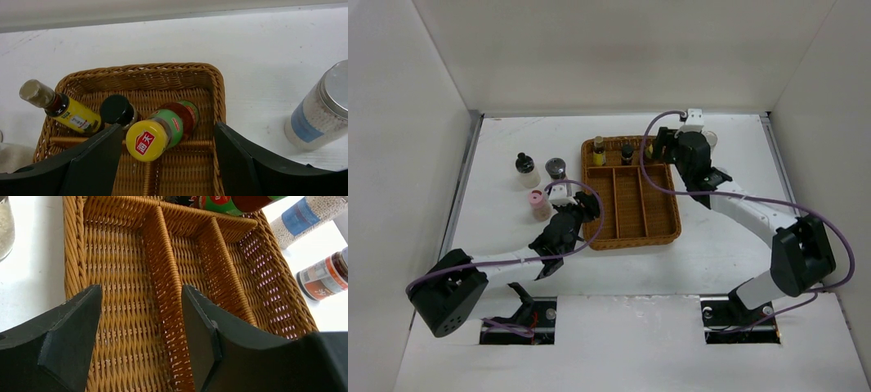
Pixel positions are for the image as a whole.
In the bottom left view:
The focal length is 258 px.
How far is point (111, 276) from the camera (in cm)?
28.9
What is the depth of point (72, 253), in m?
0.222
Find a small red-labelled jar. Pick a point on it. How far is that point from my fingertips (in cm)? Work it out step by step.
Where the fingertips would meet: pixel (140, 290), depth ≈ 14.9 cm
Small red-labelled jar: pixel (336, 273), depth ≈ 40.5 cm
Ahead = object depth - fingertip depth = 40.5 - 14.9 = 25.6 cm
Right of the fingertips ≈ 30.3 cm
Down from the fingertips ≈ 0.2 cm
Distance = √(ahead² + right² + down²) = √(25.6² + 30.3² + 0.2²) = 39.7 cm
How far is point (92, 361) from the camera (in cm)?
23.7
